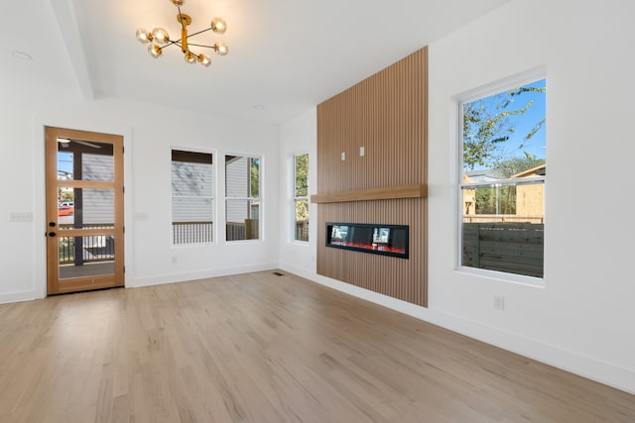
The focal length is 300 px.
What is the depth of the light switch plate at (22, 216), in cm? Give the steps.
Edges: (9, 217), (33, 217)
Physical size ≈ 32.2 cm
Size in the image = 33 - 9 = 24 px
Depth = focal length × physical size / size in the image = 300 × 32.2 / 24 = 402.5 cm
